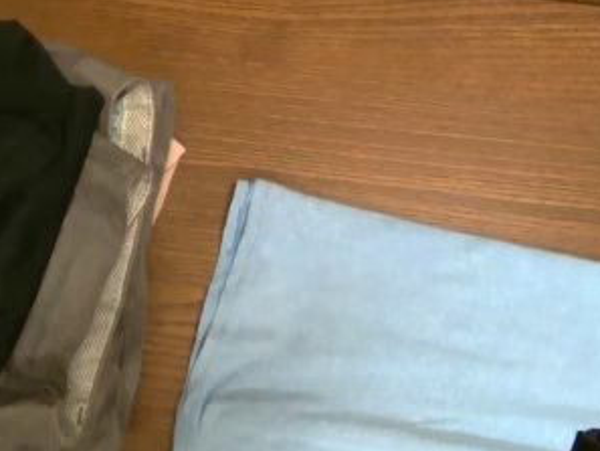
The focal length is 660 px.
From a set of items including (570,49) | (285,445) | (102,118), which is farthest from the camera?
(570,49)

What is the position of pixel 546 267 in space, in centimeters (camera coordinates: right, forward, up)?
(17.2, 47.2, -3.0)

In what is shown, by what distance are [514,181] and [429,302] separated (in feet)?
0.359

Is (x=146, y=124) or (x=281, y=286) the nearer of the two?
(x=146, y=124)

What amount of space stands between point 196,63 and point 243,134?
0.216 feet

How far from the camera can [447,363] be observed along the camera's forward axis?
17.88 inches

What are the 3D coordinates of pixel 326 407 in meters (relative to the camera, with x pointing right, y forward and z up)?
(0.017, 0.442, -0.122)

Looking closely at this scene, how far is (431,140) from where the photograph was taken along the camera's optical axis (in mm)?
487

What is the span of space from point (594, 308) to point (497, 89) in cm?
17.1

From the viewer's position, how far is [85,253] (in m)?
0.378

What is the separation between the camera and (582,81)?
0.504m

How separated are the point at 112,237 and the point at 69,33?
19.7 centimetres

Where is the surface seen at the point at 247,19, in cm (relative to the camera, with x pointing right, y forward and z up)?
(-4.1, 49.7, 15.7)

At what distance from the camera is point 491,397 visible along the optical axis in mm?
451

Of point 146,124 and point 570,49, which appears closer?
point 146,124

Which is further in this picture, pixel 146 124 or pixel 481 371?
pixel 481 371

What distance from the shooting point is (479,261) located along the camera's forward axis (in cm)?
47.0

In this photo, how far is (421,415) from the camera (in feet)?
1.462

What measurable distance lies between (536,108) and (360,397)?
0.814 feet

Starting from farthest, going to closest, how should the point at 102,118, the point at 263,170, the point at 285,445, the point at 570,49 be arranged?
the point at 570,49 > the point at 263,170 > the point at 285,445 > the point at 102,118

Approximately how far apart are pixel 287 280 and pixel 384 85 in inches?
6.39

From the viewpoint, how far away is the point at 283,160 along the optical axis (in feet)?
1.561

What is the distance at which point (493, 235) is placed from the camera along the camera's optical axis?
0.475m
